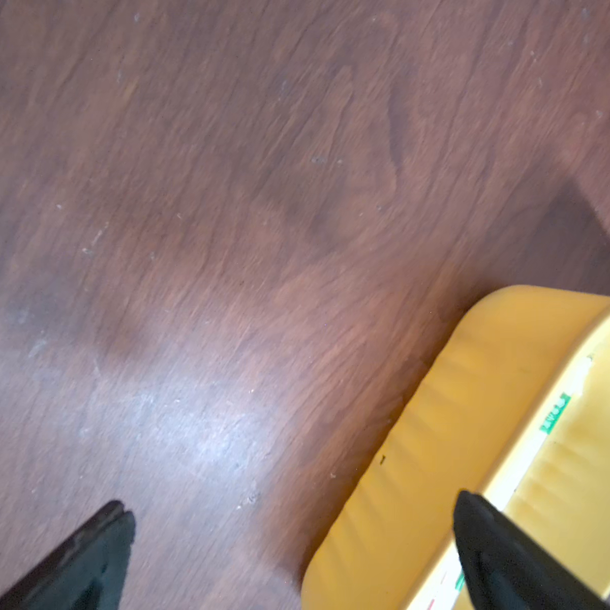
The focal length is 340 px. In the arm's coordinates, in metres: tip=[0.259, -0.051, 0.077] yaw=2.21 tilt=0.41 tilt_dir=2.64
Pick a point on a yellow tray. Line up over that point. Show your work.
Yellow tray: pixel (587, 486)
Where the gripper would land: (247, 388)
Error right in the picture ≈ 0.220 m
Error up in the picture ≈ -0.100 m
Picture right, in the arm's axes = (cos(yaw), sin(yaw)) = (cos(2.21), sin(2.21)) = (-0.597, 0.803)
Picture up, in the arm's axes = (-sin(yaw), cos(yaw)) = (-0.803, -0.597)
Move = error right × picture right + error up × picture up = 0.220 × (-0.597, 0.803) + (-0.100) × (-0.803, -0.597) = (-0.051, 0.236) m
Goal = tip + move = (0.259, -0.051) + (-0.051, 0.236) = (0.208, 0.185) m
Distance to move = √((-0.051)² + 0.236²) = 0.241 m
Lined up before moving (within 0.02 m)? 0.241 ≥ 0.02, so no
